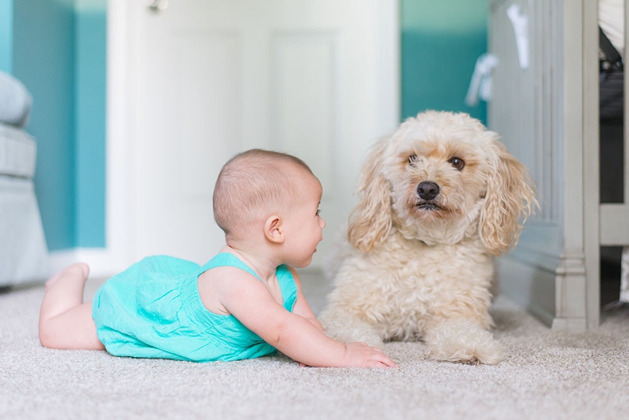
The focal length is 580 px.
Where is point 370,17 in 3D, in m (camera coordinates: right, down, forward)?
(0.31, -1.08, 3.27)

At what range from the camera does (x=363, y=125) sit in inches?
130

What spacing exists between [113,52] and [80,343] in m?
2.42

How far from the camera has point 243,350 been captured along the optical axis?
124cm

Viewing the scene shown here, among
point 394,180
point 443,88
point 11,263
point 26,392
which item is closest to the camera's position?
point 26,392

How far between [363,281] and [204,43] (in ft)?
7.56

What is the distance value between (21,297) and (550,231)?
6.33ft

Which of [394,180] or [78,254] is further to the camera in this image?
[78,254]

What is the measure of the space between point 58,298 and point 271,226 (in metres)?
0.60

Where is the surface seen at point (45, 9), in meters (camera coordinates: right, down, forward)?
(-1.39, -1.04, 3.00)

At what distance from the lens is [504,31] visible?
257 centimetres

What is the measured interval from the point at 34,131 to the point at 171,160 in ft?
2.44

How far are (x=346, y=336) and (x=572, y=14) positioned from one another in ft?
3.73

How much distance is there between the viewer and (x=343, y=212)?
11.0 feet

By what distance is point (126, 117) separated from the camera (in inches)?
131

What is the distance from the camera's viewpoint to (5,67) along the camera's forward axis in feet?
8.73

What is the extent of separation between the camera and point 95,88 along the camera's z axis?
3.36 metres

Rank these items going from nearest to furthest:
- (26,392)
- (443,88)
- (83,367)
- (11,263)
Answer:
(26,392) < (83,367) < (11,263) < (443,88)

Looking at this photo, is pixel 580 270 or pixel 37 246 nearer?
pixel 580 270

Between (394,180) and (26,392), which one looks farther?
(394,180)

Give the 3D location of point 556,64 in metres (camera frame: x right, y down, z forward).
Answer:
(0.74, -0.44, 1.77)

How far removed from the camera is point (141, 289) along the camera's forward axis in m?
1.27

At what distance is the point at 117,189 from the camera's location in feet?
10.9
